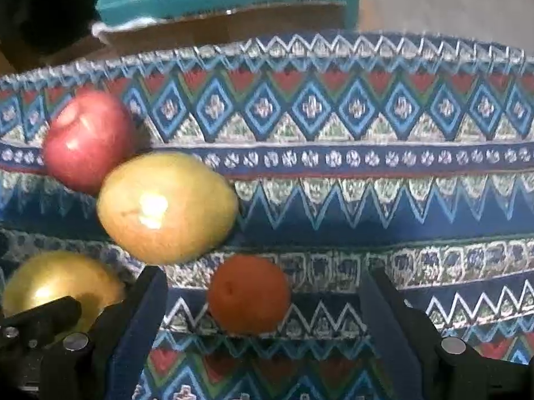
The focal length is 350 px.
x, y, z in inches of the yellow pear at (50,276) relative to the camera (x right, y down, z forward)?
(-4.6, 2.0, 6.5)

